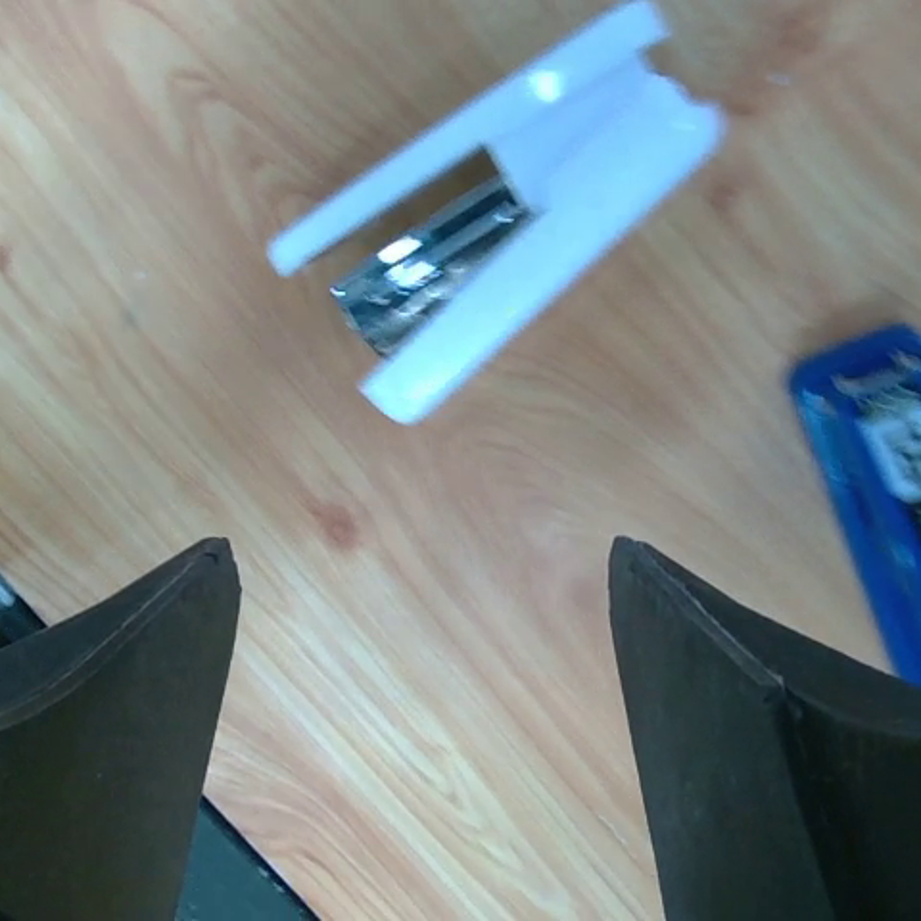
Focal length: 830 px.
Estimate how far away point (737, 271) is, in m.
0.20
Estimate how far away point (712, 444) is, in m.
0.22
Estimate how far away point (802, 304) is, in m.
0.20
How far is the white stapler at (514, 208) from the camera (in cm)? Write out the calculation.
True size ≈ 9.1 cm
Edges: (351, 325), (682, 89)
Size in pixels = sqrt((682 - 351)^2 + (325 - 89)^2) = 407 px
Distance from the camera = focal length * true size / size in pixels = 830 * 9.1 / 407 = 18.6 cm
